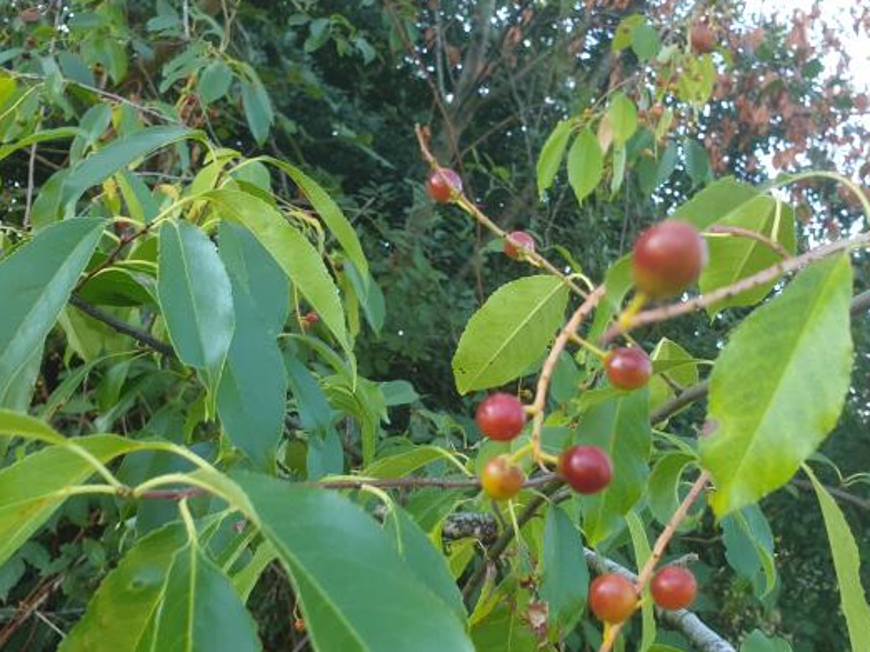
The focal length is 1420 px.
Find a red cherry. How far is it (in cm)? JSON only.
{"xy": [669, 259], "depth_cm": 18.4}
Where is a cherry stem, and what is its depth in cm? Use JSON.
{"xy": [769, 277], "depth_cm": 19.3}
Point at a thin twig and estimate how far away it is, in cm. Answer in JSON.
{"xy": [614, 629], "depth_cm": 21.2}
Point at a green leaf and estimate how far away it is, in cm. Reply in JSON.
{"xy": [852, 606], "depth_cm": 26.5}
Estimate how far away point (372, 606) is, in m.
0.184
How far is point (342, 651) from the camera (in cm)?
17.9
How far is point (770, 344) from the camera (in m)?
0.205
